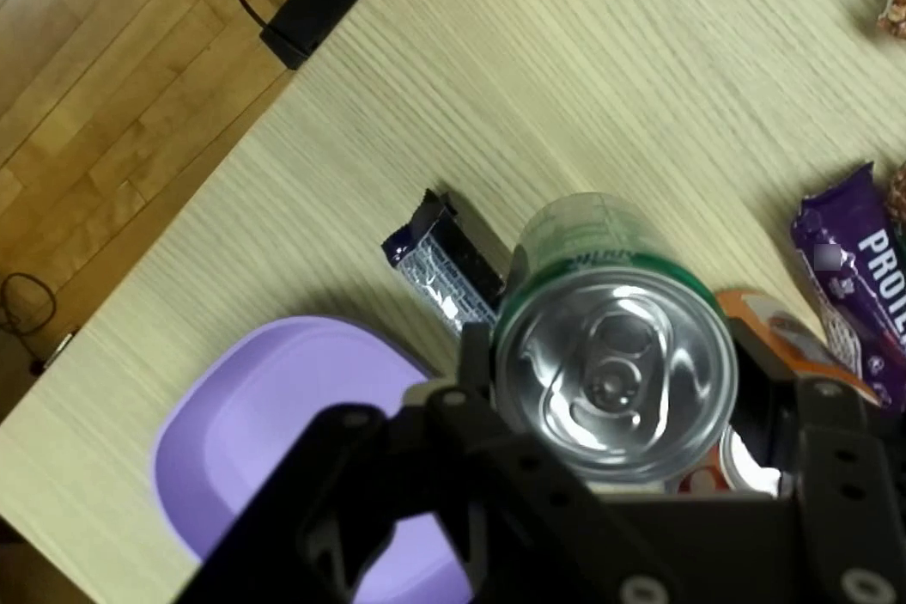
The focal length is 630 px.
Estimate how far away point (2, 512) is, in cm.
41.3
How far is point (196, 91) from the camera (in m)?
1.084
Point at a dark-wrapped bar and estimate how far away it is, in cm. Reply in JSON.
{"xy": [448, 278], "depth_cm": 29.9}
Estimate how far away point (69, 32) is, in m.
1.097
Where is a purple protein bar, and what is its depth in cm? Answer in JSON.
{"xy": [865, 286], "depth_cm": 26.0}
